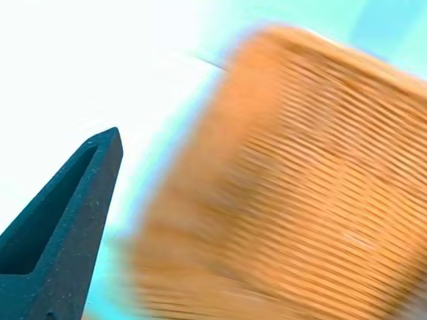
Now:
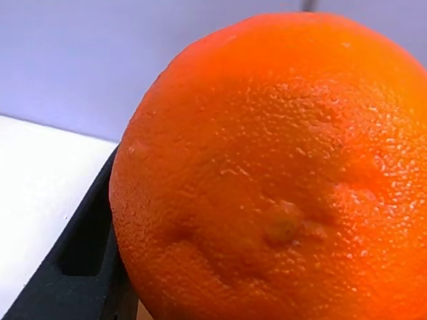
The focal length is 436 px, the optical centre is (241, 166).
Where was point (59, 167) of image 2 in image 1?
[141, 75]
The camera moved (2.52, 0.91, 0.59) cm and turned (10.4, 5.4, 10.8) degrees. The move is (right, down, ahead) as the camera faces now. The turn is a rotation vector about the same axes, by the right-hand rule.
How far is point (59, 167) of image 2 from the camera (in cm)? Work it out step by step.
Same point in image 1: (141, 75)
Lens distortion: small
With the camera's turn undone = (141, 75) rotated by (-10.4, -5.4, -10.8) degrees = (91, 178)
Disparity in x = 91 - 59 = 32 px
Pixels from centre = 91 - 241 = -150 px
Depth = (focal length * move right - pixels from centre * move ahead) / disparity = (436 * 2.52 - (-150) * 0.59) / 32 = (1098.72 - (-88.5)) / 32 = 1187.22 / 32 = 37.1 cm
